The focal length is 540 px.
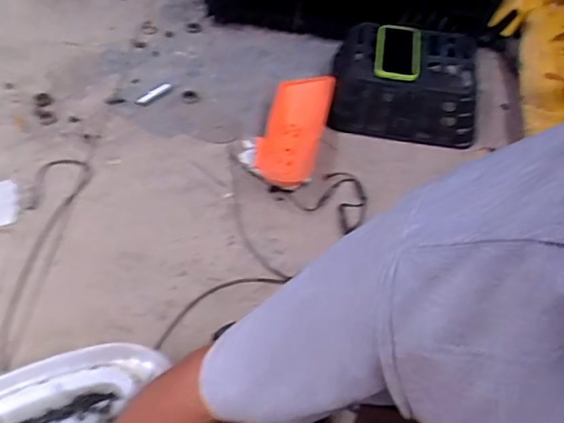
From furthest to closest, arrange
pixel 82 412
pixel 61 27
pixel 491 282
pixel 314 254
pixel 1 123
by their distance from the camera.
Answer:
1. pixel 61 27
2. pixel 1 123
3. pixel 314 254
4. pixel 82 412
5. pixel 491 282

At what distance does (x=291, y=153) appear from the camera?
102.9 cm

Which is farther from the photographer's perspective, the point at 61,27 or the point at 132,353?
the point at 61,27

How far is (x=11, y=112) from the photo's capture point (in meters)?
1.071

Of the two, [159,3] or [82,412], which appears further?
[159,3]

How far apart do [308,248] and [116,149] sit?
1.341 ft

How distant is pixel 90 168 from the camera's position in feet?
3.226

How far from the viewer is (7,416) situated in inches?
26.76

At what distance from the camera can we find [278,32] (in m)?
1.350

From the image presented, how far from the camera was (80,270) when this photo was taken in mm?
843

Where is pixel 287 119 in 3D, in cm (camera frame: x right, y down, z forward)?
(1.1, -18.7, 109.5)

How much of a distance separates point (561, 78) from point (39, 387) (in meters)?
1.177

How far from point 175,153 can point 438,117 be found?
0.525 m

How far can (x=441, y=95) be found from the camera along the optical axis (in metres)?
1.071

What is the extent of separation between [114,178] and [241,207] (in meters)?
0.235

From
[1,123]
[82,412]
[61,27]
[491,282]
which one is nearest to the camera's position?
[491,282]

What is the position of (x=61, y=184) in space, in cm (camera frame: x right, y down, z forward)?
(-39.1, -4.8, 95.9)

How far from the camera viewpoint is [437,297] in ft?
0.813

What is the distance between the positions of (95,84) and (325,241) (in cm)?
62.2

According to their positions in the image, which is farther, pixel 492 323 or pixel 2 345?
pixel 2 345

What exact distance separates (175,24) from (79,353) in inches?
35.96

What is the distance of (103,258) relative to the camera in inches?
33.80

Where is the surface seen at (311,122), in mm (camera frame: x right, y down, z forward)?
(60, -183, 1111)
